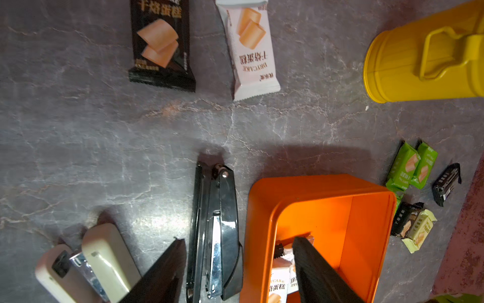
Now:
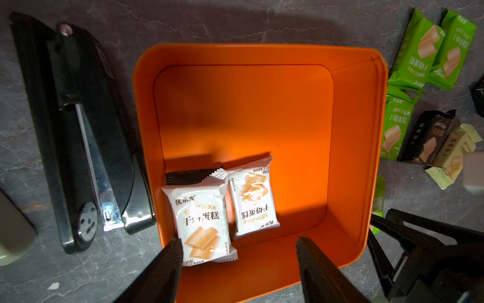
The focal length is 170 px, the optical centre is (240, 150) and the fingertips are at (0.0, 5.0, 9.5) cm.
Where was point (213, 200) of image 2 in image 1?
[284, 276]
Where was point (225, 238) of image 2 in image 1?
[284, 301]
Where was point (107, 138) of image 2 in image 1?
[229, 236]
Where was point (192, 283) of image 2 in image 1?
out of view
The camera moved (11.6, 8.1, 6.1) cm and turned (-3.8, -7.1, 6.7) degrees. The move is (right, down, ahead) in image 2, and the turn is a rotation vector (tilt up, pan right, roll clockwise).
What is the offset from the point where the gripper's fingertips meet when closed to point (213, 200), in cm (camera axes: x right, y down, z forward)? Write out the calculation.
Same point in image 1: (284, 276)
Lens distortion: small
Corrected for the turn = (284, 276) rotated by (3.8, 7.1, -6.7) degrees = (319, 257)
Disparity in x = 319 - 213 = 106 px
Pixels from centre = 319 - 240 = 79 px
Depth = (focal length * move right - pixels from centre * move ahead) / disparity = (170 * 11.6 - 79 * 6.1) / 106 = (1972 - 481.9) / 106 = 1490.1 / 106 = 14.1 cm
Right of the camera: about -2.2 cm
Down from the camera: about 3.9 cm
Offset = (right, down, depth) - fingertips = (-2.2, 3.9, 14.1) - (0.0, 5.0, 9.5) = (-2.2, -1.1, 4.6) cm
Between the fingers? no
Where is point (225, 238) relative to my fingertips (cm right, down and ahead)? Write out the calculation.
Same point in image 1: (284, 301)
Lens distortion: small
Corrected for the turn = (284, 301) rotated by (3.8, 7.1, -6.7) degrees = (321, 281)
Disparity in x = 321 - 225 = 96 px
Pixels from centre = 321 - 240 = 81 px
Depth = (focal length * move right - pixels from centre * move ahead) / disparity = (170 * 11.6 - 81 * 6.1) / 96 = (1972 - 494.1) / 96 = 1477.9 / 96 = 15.4 cm
Right of the camera: about -1.3 cm
Down from the camera: about 7.4 cm
Offset = (right, down, depth) - fingertips = (-1.3, 7.4, 15.4) - (0.0, 5.0, 9.5) = (-1.3, 2.4, 5.9) cm
Between the fingers? no
